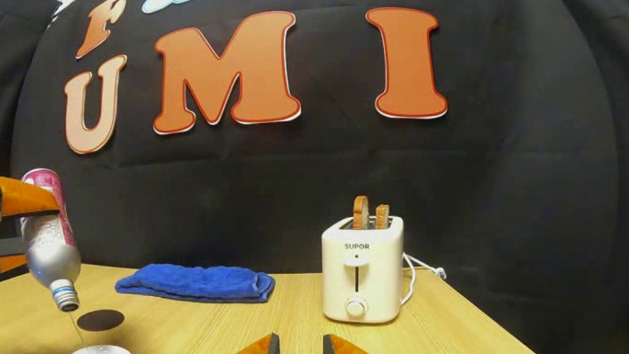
* **the white toaster width estimate (cm):** 11.7
* **farther object (the white toaster | the blue cloth):** blue cloth
